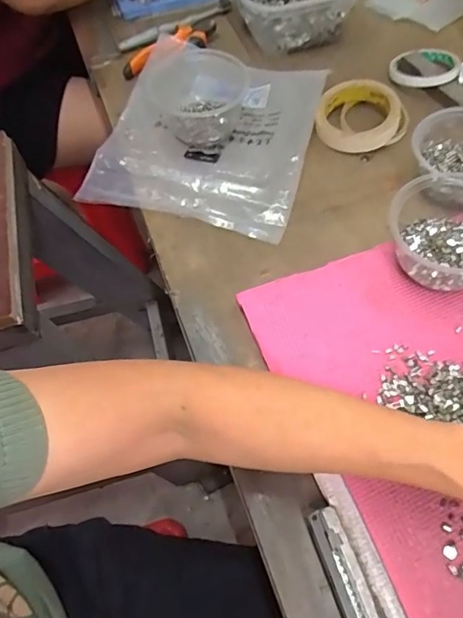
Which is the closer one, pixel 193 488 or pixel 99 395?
pixel 99 395

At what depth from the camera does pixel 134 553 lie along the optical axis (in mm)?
548

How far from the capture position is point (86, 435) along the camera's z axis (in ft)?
0.880

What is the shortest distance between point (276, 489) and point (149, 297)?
2.470 ft

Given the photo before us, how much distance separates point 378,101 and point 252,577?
58.4 cm

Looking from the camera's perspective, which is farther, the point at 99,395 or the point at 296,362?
the point at 296,362

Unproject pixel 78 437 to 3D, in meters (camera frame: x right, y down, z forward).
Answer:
(-0.083, 0.070, 0.266)

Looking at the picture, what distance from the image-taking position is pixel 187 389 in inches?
12.33

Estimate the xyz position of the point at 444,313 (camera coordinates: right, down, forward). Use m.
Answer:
(0.200, 0.004, 0.433)

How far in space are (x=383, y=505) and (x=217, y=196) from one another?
351 millimetres

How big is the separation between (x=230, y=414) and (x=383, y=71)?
1.810 feet

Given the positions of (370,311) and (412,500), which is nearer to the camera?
(412,500)

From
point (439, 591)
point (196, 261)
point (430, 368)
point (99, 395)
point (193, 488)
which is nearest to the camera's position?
point (99, 395)

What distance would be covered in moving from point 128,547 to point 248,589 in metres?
0.144

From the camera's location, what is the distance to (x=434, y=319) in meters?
0.431

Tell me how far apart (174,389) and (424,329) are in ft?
0.805

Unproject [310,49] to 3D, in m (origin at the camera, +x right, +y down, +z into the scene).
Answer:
(0.108, -0.354, 0.646)

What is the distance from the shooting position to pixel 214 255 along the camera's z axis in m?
0.496

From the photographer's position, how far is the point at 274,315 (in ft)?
1.459

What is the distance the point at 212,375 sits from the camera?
325 mm

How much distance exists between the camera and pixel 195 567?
21.67 inches

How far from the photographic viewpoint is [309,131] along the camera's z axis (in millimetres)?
551

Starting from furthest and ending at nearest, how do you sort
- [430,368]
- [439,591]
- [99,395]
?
[430,368] → [439,591] → [99,395]
